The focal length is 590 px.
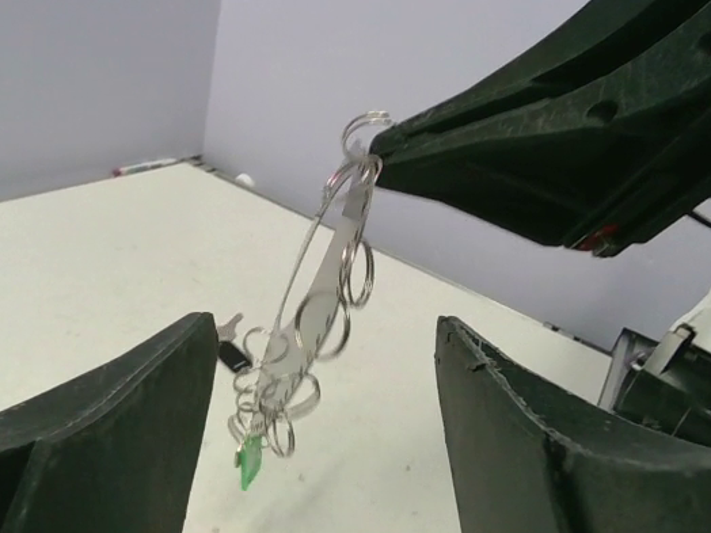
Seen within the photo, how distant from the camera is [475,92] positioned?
20.4cm

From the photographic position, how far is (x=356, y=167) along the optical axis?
21.3cm

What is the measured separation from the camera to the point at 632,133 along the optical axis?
18.2cm

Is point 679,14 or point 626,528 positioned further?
point 679,14

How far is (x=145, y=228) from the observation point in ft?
2.400

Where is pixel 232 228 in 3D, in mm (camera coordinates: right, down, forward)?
(-165, -51, 787)

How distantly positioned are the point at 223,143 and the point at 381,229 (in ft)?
1.091

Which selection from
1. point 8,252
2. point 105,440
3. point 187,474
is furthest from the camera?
point 8,252

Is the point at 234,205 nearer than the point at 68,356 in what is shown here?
No

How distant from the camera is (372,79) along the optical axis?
33.27 inches

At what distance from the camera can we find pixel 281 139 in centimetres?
95.3

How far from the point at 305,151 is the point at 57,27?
384 millimetres

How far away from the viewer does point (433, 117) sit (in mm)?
208

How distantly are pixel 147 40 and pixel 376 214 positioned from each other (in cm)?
42.5

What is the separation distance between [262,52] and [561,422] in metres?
0.937

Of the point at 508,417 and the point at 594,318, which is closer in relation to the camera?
the point at 508,417

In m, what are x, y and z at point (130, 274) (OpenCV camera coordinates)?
(-0.244, 0.009, 0.633)

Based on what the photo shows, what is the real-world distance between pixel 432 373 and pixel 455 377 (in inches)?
19.17

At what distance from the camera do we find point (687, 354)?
436 mm

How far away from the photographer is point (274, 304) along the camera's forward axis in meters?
0.647

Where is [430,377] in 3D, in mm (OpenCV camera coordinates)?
(75, 111, 593)

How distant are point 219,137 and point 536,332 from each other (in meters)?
0.626

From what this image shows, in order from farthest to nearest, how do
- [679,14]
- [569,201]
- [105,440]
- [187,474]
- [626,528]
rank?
[569,201], [679,14], [187,474], [105,440], [626,528]
